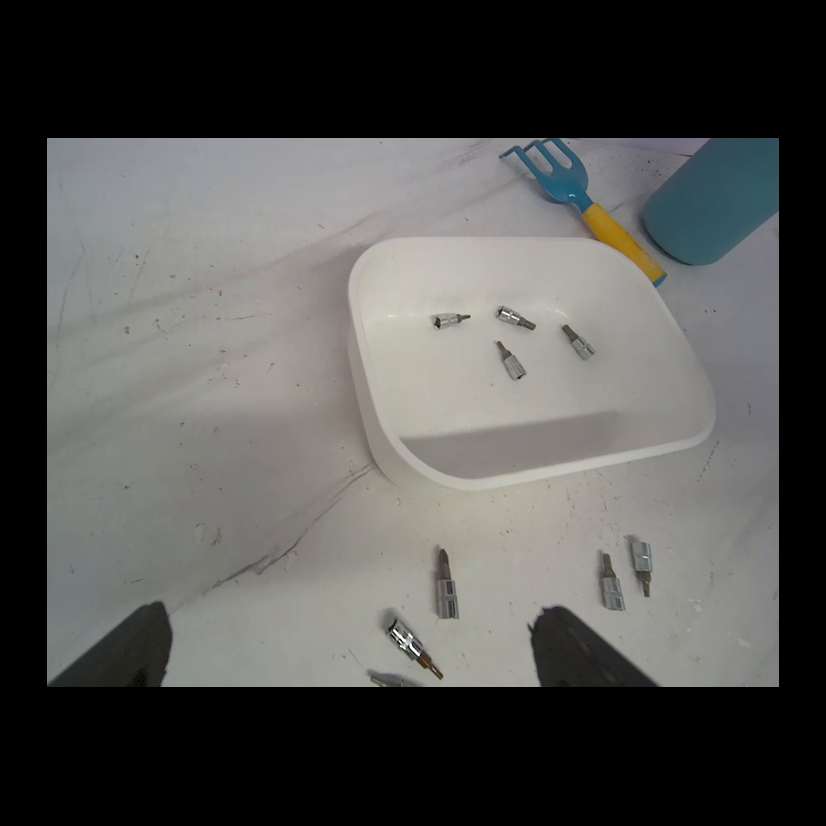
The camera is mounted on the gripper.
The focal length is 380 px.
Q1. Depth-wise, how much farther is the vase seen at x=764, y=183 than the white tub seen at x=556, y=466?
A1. about 17.6 cm

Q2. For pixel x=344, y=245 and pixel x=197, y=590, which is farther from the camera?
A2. pixel x=344, y=245

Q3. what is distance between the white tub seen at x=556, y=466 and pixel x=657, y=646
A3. about 15.3 cm

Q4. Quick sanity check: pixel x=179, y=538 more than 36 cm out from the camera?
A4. no

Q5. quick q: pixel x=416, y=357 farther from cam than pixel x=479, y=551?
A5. yes

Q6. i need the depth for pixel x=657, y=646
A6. about 28.0 cm

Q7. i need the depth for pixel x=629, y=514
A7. about 31.6 cm

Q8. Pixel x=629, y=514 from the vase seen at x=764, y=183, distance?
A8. about 32.2 cm

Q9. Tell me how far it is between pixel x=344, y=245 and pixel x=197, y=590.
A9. about 27.3 cm

